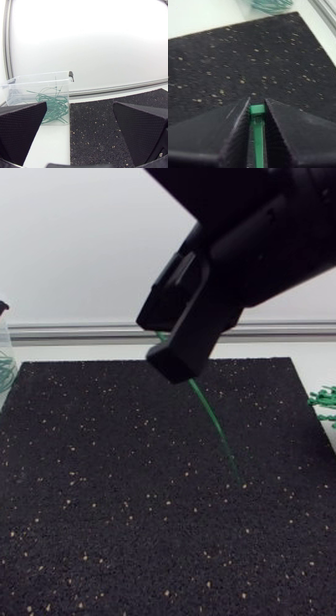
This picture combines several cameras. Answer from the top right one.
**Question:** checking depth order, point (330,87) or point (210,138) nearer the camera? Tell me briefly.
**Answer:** Closer: point (210,138)

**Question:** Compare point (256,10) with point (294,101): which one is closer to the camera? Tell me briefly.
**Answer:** The nearer one is point (294,101).

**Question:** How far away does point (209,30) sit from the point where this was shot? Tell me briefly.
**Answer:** 51.7 centimetres or so.

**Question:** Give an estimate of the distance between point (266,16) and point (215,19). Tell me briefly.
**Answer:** The distance is about 13.9 centimetres.

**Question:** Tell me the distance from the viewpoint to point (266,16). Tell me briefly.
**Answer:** About 58.1 centimetres from the camera.

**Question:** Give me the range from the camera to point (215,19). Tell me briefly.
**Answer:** It's roughly 55.1 centimetres from the lens.

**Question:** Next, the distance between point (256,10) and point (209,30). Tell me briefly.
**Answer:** Straight line: 14.9 centimetres.

